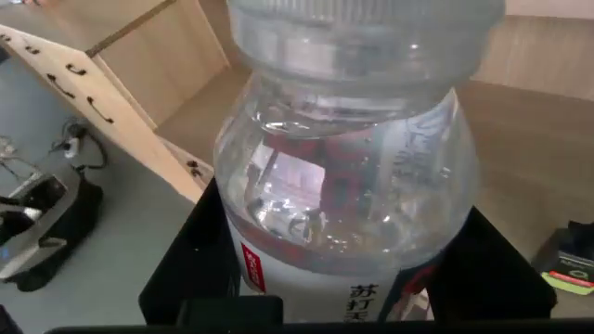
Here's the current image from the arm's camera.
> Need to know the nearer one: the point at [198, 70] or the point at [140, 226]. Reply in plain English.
The point at [198, 70] is closest.
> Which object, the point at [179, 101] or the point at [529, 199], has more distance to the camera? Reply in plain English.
The point at [179, 101].
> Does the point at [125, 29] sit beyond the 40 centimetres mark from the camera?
yes
